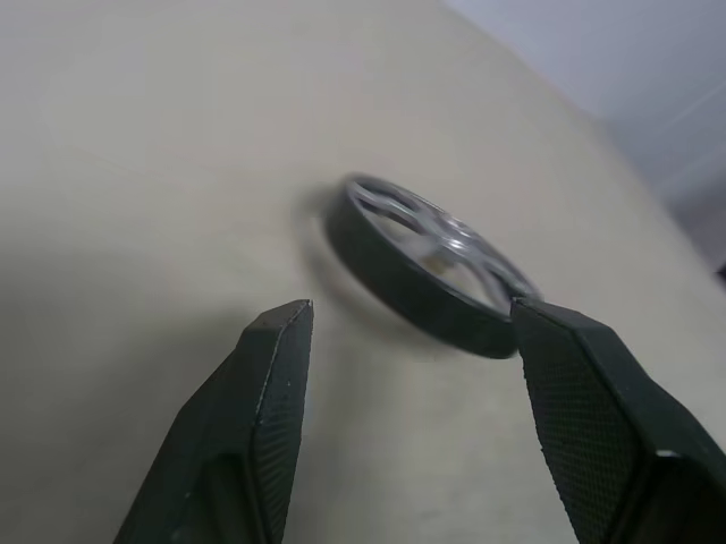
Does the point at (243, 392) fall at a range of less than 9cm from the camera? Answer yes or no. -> Yes
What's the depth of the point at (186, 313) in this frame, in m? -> 0.113m
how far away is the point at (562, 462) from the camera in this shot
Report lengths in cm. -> 7.7cm
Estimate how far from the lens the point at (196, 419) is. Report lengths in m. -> 0.063m
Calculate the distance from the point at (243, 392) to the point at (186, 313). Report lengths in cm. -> 5.5cm
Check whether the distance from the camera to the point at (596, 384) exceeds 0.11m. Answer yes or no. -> No
